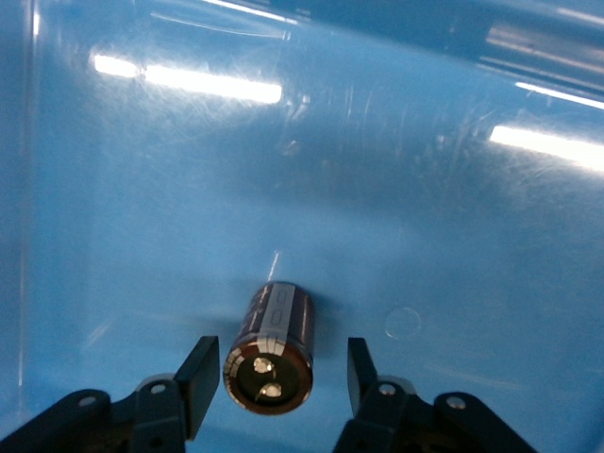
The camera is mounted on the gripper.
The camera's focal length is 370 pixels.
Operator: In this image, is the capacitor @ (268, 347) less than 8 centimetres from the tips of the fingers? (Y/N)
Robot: Y
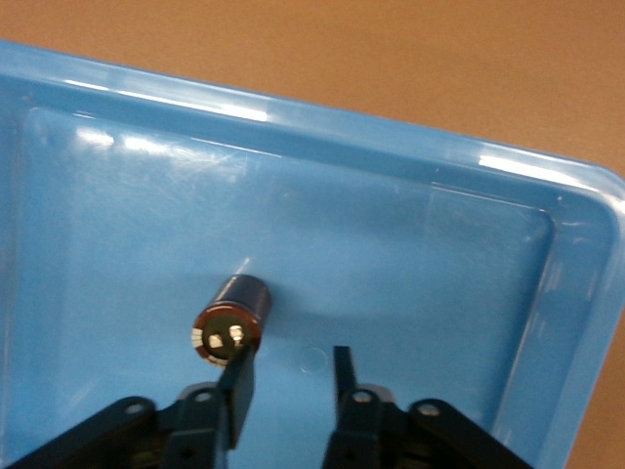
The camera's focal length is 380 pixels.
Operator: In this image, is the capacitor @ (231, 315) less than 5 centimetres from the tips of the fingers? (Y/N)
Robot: Y
